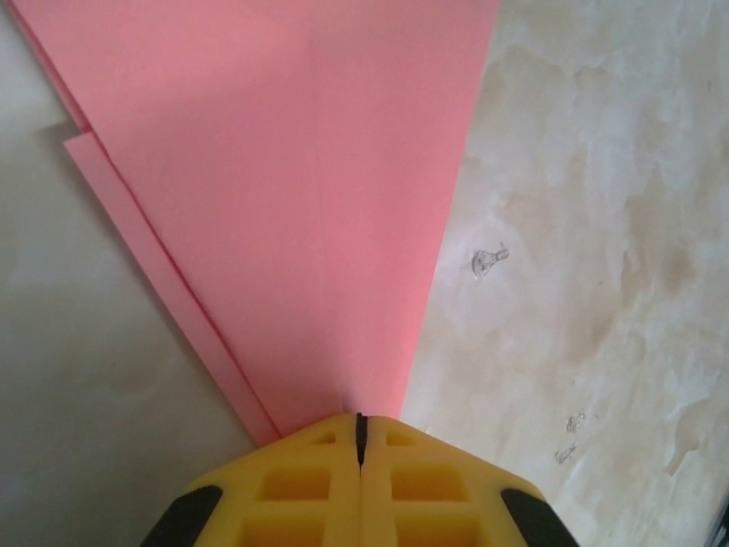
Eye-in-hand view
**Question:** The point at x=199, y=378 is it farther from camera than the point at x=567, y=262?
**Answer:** No

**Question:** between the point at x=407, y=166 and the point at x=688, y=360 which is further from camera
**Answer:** point at x=688, y=360

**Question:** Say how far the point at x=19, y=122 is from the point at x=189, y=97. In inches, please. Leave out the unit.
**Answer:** 0.9

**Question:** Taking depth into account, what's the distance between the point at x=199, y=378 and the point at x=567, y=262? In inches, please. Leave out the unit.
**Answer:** 4.4

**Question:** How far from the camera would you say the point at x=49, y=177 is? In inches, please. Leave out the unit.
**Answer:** 2.5

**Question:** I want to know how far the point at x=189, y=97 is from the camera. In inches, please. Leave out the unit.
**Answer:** 2.8

